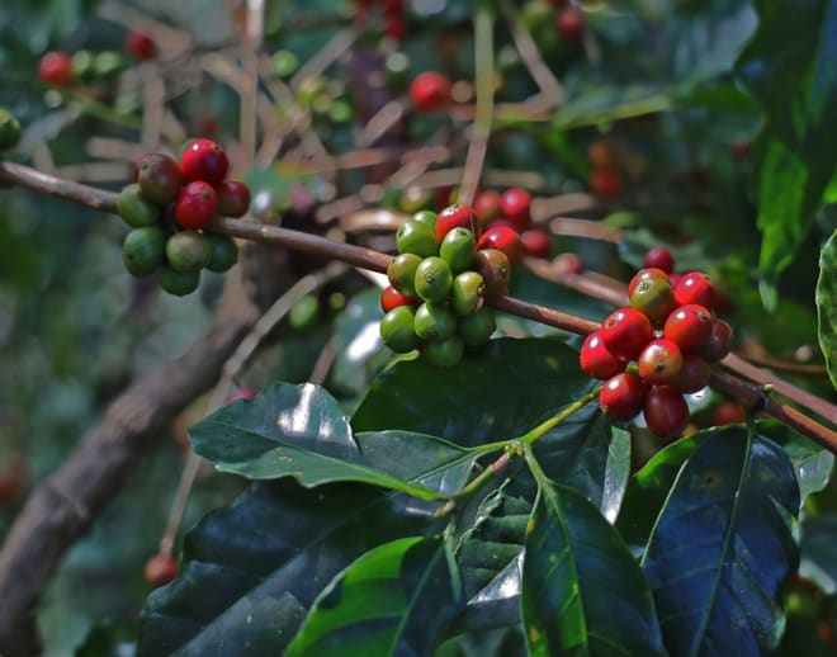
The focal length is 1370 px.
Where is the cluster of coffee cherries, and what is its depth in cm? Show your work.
Pixel: (657, 349)
Endpoints: (623, 420), (695, 272)
Size in the image = √((695 - 623)² + (420 - 272)²) = 165 px
Physical size ≈ 4.5 cm
Distance = focal length × physical size / size in the image = 1370 × 4.5 / 165 = 37.4 cm
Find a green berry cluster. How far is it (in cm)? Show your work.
Pixel: (441, 287)
Endpoints: (429, 362), (455, 206)
Size in the image = √((455 - 429)² + (362 - 206)²) = 158 px
Physical size ≈ 4.4 cm
Distance = focal length × physical size / size in the image = 1370 × 4.4 / 158 = 38.2 cm
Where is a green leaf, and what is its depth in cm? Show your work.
Pixel: (316, 444)
Endpoints: (194, 426), (468, 467)
Size in the image = √((468 - 194)² + (467 - 426)²) = 277 px
Physical size ≈ 7.5 cm
Distance = focal length × physical size / size in the image = 1370 × 7.5 / 277 = 37.1 cm
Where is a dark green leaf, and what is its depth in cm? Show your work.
Pixel: (476, 392)
Endpoints: (354, 415), (587, 377)
Size in the image = √((587 - 354)² + (415 - 377)²) = 236 px
Physical size ≈ 6.8 cm
Distance = focal length × physical size / size in the image = 1370 × 6.8 / 236 = 39.5 cm
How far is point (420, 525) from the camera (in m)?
0.365
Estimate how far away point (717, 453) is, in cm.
37.3
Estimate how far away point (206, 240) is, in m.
0.413
